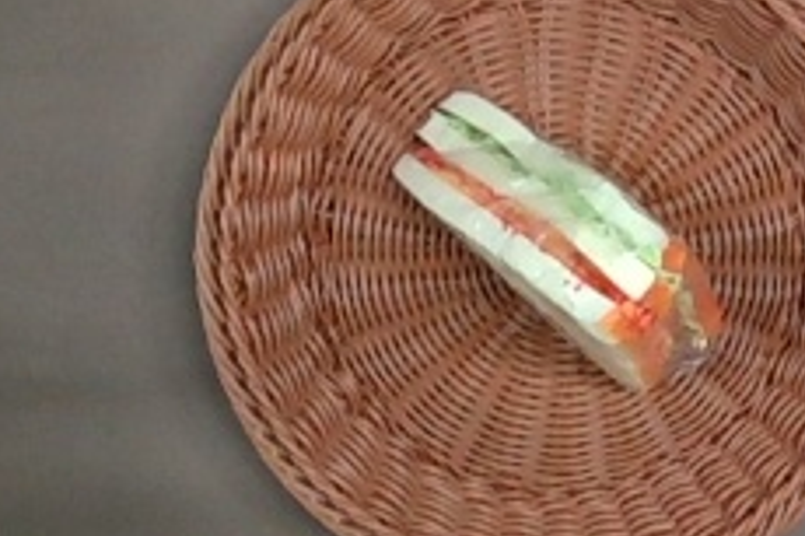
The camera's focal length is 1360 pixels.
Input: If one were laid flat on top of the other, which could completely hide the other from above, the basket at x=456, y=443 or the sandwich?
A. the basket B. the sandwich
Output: A
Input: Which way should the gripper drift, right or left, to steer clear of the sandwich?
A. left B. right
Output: A
